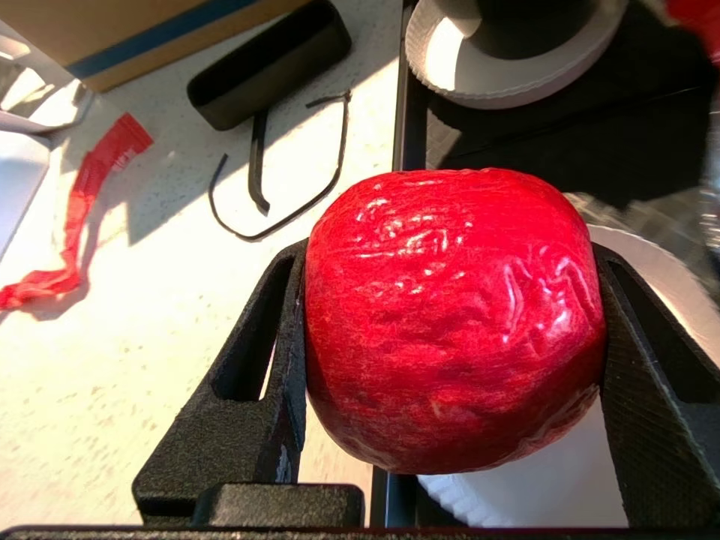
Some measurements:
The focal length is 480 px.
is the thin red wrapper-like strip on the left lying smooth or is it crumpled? it's crumpled and twisted.
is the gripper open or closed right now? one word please closed
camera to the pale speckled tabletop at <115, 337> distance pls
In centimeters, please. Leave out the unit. 30.3
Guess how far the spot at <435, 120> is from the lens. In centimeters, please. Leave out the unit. 24.4
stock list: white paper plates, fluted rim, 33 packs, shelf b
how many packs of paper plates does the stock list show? 33 packs
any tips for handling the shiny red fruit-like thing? use a gentle, even squeeze so its skin doesn't get dented or bruised.
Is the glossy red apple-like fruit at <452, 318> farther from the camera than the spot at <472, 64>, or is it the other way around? spot at <472, 64>
